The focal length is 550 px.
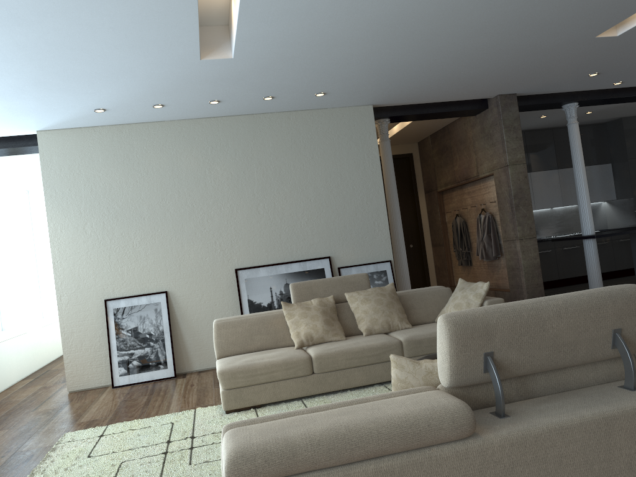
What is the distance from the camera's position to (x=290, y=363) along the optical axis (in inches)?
177

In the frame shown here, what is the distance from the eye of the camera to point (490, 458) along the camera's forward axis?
5.41 ft

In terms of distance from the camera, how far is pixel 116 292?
20.9 ft

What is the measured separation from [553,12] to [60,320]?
233 inches

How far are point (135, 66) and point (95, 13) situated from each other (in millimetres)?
1033

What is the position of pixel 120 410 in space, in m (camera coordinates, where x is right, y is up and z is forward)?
(-1.82, -1.58, 5.06)

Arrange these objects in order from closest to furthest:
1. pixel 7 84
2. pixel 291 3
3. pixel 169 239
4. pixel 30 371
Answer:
pixel 291 3 → pixel 7 84 → pixel 169 239 → pixel 30 371

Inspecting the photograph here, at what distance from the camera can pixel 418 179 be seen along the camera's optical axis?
10263mm

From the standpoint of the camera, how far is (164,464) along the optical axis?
343 centimetres

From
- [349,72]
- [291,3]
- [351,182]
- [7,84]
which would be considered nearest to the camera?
[291,3]

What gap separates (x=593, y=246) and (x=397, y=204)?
10.0 feet

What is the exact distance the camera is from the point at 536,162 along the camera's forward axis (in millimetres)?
10492

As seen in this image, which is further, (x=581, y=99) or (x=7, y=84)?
(x=581, y=99)

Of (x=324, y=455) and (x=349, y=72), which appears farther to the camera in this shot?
(x=349, y=72)

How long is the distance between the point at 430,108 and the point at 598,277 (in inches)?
138

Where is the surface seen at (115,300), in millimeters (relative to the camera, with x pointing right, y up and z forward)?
(-2325, -718, 6334)

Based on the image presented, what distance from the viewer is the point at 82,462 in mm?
3683

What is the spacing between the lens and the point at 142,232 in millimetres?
6446

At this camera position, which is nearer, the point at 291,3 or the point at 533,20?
the point at 291,3

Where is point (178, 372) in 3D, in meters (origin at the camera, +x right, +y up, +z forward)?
(-1.63, -1.57, 6.45)

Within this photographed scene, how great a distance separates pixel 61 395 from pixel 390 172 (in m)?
4.87

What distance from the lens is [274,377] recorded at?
14.6 ft

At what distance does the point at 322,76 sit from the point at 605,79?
4205 mm
